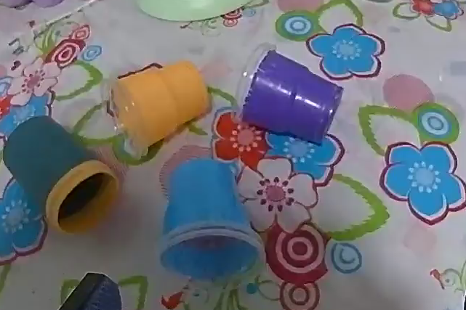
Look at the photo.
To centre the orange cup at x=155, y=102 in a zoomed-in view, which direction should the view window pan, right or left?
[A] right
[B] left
[B] left
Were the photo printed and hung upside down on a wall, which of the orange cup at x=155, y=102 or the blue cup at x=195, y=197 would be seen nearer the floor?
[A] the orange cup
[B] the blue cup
[A] the orange cup
